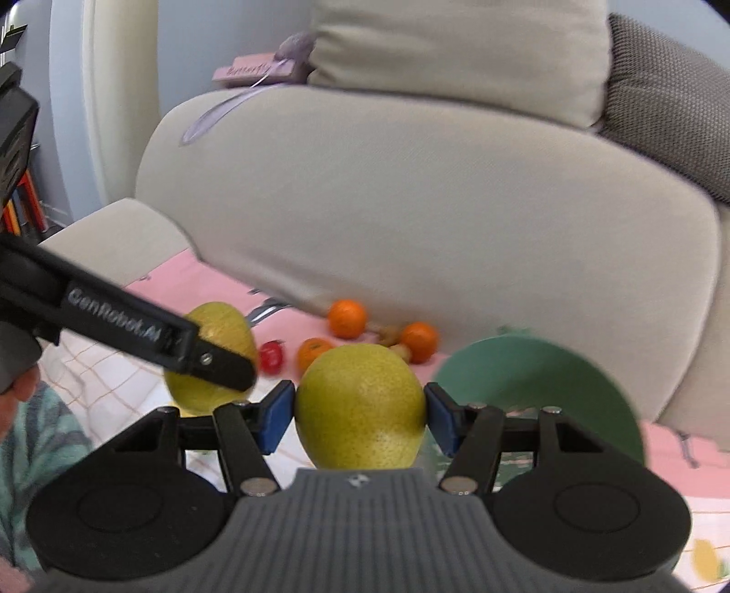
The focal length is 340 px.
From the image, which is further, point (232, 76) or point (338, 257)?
point (232, 76)

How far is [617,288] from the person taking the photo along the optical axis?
287mm

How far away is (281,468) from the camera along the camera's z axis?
0.843 ft

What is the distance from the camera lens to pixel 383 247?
14.82 inches

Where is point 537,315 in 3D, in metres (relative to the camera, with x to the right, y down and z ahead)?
(0.188, 0.009, 0.330)

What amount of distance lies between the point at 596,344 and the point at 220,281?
1.620 feet

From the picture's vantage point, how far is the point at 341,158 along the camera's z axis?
1.216 ft

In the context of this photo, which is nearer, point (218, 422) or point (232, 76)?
point (218, 422)

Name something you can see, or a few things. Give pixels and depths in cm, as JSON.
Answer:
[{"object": "yellower pear", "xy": [361, 406], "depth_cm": 11.0}]

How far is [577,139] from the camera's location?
0.287 metres

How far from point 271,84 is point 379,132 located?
0.246 metres

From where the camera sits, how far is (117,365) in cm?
30.2

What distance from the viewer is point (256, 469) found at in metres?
0.061

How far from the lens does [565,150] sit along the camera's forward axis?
0.943 ft

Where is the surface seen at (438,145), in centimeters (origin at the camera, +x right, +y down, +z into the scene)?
(8.2, -17.6, 33.1)

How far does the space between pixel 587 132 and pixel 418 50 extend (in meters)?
0.226

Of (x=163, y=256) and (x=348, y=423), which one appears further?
(x=163, y=256)

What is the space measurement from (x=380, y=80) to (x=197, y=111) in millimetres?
322
